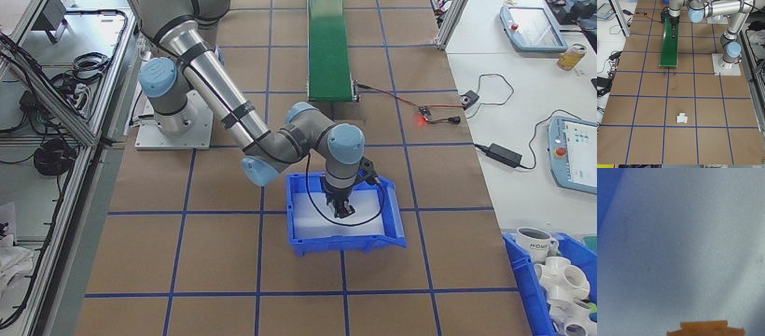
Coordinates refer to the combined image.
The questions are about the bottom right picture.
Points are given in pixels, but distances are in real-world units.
Q1. how far is it the spot at pixel 658,169 to the spot at pixel 718,331
Round it.
A1. It's about 11 cm.

Q2. What depth does the camera see the spot at pixel 677,285 at? Round it.
A2. About 22 cm from the camera.

Q3. I want to know how far the spot at pixel 749,200 is from the camera. Round it.
A3. Depth: 22 cm.

Q4. Estimate the camera's range to the spot at pixel 751,306. Round it.
A4. It's 23 cm away.

